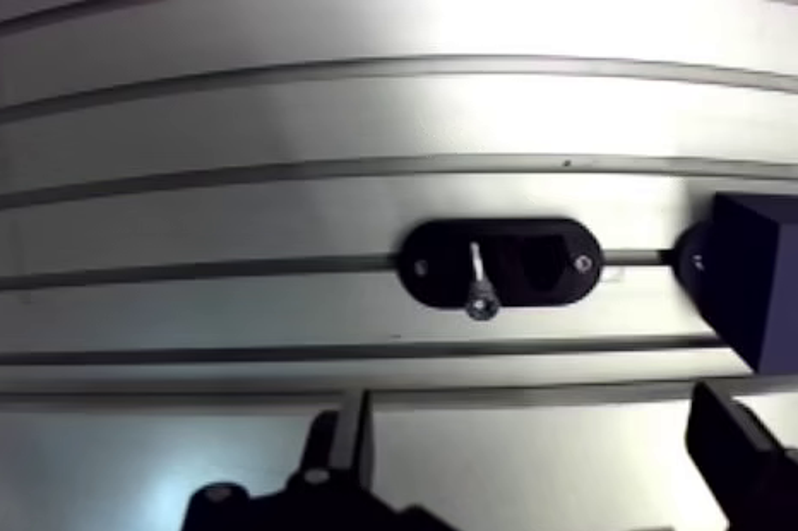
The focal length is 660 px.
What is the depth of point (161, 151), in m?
0.313
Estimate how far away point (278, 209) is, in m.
0.326
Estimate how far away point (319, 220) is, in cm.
32.8
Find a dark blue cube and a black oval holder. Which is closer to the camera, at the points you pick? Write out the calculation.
Dark blue cube: pixel (792, 257), depth ≈ 26.2 cm
Black oval holder: pixel (543, 266), depth ≈ 32.0 cm
Depths: 26.2 < 32.0
Answer: dark blue cube
